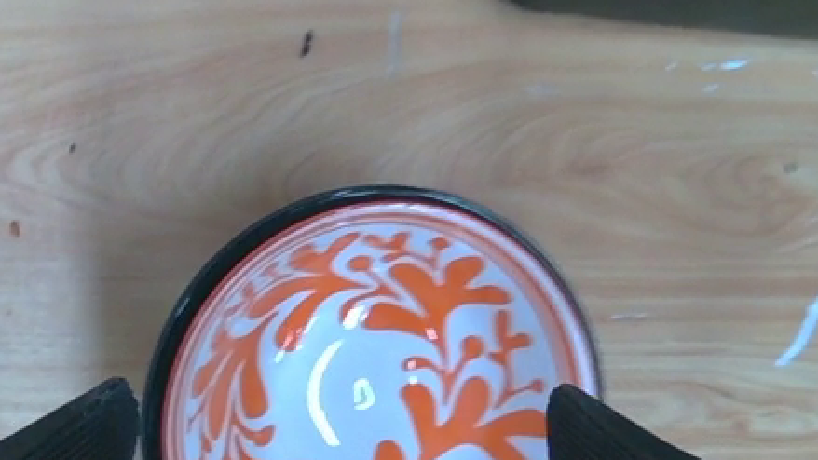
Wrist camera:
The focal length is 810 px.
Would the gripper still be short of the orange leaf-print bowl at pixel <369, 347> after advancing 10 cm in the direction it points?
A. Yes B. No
B
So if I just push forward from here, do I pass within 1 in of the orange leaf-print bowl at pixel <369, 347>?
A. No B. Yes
A
